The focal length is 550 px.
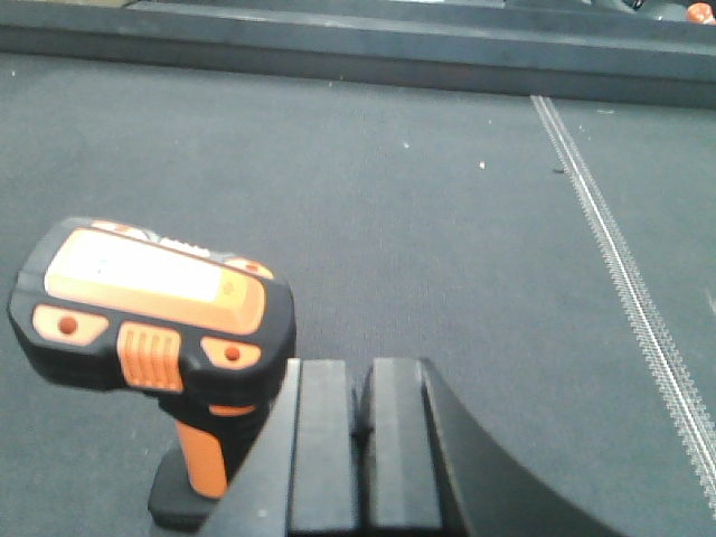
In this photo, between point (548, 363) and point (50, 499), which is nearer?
point (50, 499)

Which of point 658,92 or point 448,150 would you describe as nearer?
point 448,150

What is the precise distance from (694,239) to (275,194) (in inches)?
16.63

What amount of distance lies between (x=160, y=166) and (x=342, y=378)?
0.559 m

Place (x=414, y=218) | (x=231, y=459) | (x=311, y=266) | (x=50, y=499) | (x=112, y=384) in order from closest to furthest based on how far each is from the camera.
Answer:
(x=112, y=384) < (x=231, y=459) < (x=50, y=499) < (x=311, y=266) < (x=414, y=218)

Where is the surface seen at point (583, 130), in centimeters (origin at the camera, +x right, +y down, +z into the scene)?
(29.3, -15.9, 72.7)

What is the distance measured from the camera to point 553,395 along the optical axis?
402 millimetres

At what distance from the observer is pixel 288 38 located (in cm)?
77.3

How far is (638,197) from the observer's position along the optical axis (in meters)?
0.610

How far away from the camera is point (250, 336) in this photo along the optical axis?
0.216m

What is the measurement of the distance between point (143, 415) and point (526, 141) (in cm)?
54.0

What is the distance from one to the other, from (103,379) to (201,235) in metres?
0.329

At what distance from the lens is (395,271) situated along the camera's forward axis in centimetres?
49.8

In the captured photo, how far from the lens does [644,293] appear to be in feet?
1.613

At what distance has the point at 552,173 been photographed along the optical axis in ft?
2.104

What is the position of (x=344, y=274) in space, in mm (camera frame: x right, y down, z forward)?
(-12, 20, 492)

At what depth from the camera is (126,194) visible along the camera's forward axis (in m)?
0.565

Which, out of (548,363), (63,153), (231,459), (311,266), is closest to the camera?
(231,459)

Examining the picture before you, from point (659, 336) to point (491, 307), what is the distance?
134mm

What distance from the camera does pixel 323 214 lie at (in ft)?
1.833

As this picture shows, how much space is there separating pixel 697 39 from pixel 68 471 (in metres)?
1.099

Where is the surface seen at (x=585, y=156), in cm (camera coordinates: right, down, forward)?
(27.6, -11.7, 67.6)

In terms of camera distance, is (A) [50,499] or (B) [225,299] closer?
(B) [225,299]
